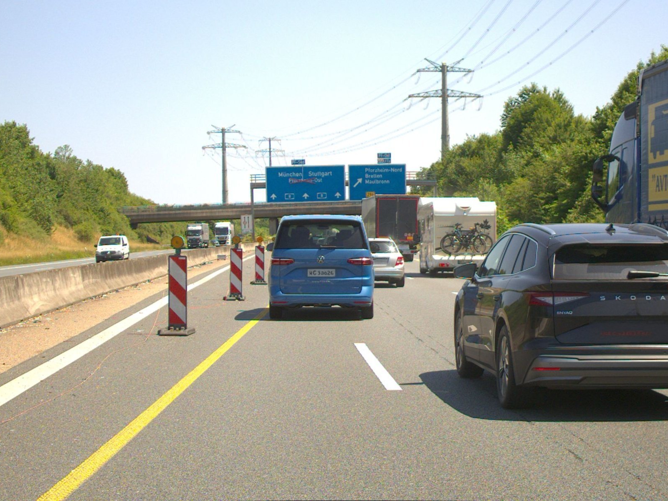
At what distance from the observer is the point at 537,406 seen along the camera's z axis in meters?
11.7

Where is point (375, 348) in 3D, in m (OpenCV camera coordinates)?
(0.55, 1.30, 19.09)

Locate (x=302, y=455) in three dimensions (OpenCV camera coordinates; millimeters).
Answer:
(-214, 1407, 9907)

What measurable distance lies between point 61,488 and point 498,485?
8.69 feet

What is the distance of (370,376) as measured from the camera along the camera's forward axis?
15.4 meters

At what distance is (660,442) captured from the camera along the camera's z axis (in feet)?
34.6

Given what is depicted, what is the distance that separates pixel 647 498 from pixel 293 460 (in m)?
2.51

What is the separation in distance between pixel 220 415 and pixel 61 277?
17764 mm

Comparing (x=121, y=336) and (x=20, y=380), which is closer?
(x=20, y=380)

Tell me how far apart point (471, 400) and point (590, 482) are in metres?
4.42

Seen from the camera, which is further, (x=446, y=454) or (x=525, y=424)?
(x=525, y=424)

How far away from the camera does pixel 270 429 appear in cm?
1127

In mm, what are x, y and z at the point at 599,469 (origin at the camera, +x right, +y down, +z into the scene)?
(1745, 1432, 9407)

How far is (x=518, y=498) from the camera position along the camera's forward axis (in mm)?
8328

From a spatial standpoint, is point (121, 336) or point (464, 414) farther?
point (121, 336)

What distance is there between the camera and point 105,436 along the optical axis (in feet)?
35.7

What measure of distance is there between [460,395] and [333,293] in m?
11.2

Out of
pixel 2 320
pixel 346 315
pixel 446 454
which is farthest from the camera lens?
pixel 346 315

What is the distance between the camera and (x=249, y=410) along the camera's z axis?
40.8 feet

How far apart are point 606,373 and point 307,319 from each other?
583 inches

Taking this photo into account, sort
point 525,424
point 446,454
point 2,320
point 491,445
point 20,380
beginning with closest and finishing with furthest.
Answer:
point 446,454 < point 491,445 < point 525,424 < point 20,380 < point 2,320

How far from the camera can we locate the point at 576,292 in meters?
11.2

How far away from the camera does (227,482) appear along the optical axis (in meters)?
8.87
